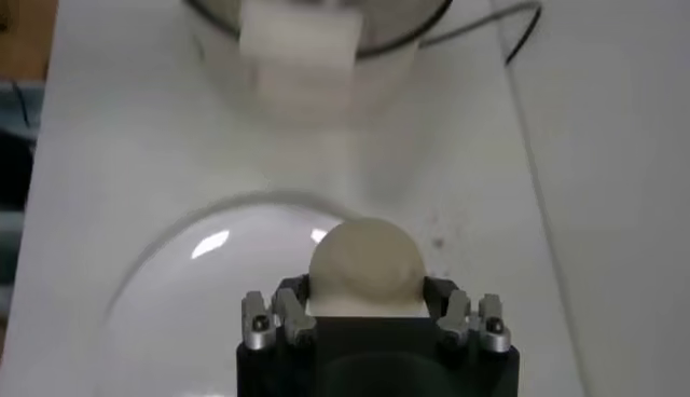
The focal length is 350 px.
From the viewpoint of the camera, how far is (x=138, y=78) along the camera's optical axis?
1.289ft

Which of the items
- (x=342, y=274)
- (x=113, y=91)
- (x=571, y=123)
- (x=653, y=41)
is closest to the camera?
(x=342, y=274)

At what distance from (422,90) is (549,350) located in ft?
1.110

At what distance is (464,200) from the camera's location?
1.375ft

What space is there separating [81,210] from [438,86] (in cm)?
42.5

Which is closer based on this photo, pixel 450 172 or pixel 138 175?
pixel 138 175

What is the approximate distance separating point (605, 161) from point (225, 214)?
16.37 inches

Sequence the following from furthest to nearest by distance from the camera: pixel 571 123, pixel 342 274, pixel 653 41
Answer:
pixel 571 123, pixel 653 41, pixel 342 274

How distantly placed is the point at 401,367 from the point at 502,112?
1.342 ft

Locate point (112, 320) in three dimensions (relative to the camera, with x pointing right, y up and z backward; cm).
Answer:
(-21.7, -11.1, -32.1)

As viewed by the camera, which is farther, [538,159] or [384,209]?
[538,159]

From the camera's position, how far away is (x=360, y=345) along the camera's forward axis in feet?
0.474

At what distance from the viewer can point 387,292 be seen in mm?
206

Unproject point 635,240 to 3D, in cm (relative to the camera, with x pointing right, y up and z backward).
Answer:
(29.3, -4.1, -35.8)

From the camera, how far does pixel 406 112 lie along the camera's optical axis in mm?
435

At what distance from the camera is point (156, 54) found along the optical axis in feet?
1.322

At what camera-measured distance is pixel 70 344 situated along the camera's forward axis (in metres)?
0.325

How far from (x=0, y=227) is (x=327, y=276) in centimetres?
94.5

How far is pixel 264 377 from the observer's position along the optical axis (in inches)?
5.08

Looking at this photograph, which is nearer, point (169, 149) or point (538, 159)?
point (169, 149)

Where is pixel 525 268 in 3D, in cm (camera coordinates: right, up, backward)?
(20.6, -7.9, -41.1)

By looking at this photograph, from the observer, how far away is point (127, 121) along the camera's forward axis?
38.0 centimetres

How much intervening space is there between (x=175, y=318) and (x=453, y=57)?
1.467ft
